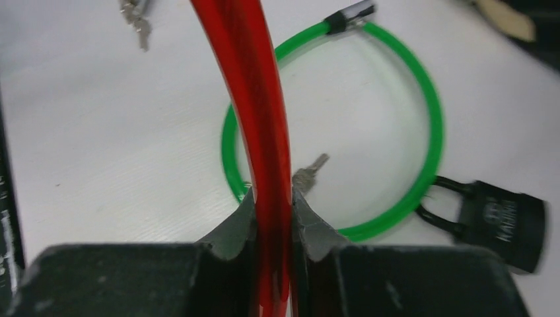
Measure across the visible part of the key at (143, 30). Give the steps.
Real size ≈ 3.4 cm
Opposite edges: (139, 17), (148, 46)
Size in pixels = √((148 − 139)² + (46 − 17)²) = 30 px
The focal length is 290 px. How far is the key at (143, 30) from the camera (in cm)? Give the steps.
Depth = focal length × real size ÷ size in pixels = 290 × 3.4 ÷ 30 = 32.9 cm
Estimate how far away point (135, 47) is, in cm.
30.2
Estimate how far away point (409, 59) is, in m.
0.261
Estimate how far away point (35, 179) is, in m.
0.244
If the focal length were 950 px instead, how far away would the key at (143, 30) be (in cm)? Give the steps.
Depth = focal length × real size ÷ size in pixels = 950 × 3.4 ÷ 30 = 107.7 cm
